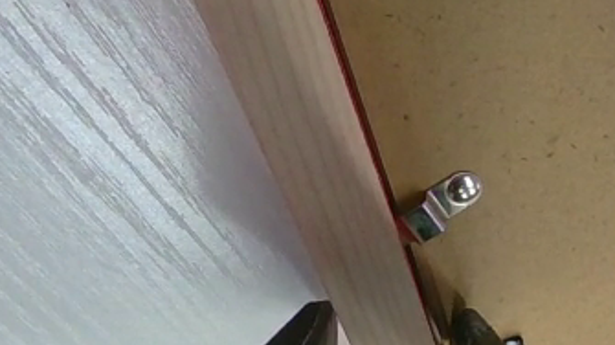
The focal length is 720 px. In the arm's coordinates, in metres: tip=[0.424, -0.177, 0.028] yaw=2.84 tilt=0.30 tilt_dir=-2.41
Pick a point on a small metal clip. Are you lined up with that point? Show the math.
Small metal clip: pixel (424, 217)
Spot straight below the gripper: (388, 328)
Gap right in the picture: about 0.006 m
Gap up in the picture: about 0.028 m
Picture right, in the arm's axes = (cos(yaw), sin(yaw)) = (cos(2.84), sin(2.84)) = (-0.955, 0.297)
Picture up, in the arm's axes = (-sin(yaw), cos(yaw)) = (-0.297, -0.955)
Move = gap right * picture right + gap up * picture up = 0.006 * (-0.955, 0.297) + 0.028 * (-0.297, -0.955) = (-0.014, -0.025) m
Target = tip + move = (0.424, -0.177) + (-0.014, -0.025) = (0.410, -0.202) m
Distance to move = sqrt((-0.014)^2 + (-0.025)^2) = 0.029 m
Lined up (within 0.02 m)? 0.029 >= 0.02, so no
